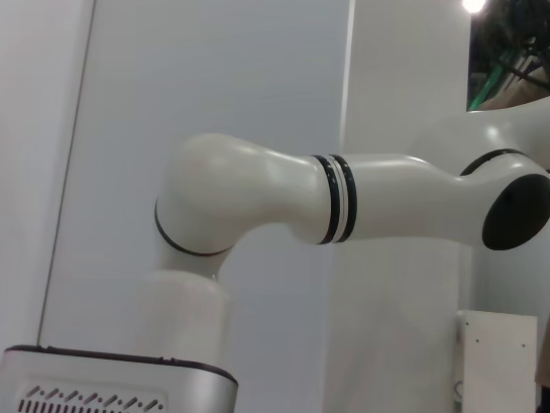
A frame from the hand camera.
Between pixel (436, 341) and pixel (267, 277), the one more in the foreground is pixel (267, 277).
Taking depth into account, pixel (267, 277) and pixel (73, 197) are 31.1 centimeters apart.
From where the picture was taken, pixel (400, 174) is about 46.6 centimeters away.
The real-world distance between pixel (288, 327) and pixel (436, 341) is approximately 117.7 centimeters.
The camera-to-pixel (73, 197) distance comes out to 88.9 centimeters.
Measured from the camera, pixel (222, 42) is 91.6 centimeters away.
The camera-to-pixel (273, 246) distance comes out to 83.2 centimeters.
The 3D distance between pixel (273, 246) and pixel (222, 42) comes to 32.0 centimeters.
